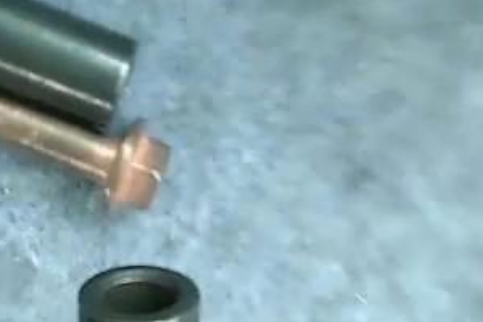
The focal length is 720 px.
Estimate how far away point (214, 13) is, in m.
0.142
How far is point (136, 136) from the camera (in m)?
0.139
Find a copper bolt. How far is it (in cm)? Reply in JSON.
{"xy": [126, 166], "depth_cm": 13.5}
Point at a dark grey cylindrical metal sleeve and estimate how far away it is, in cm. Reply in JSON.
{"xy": [58, 61], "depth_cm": 13.0}
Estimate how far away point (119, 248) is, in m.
0.157
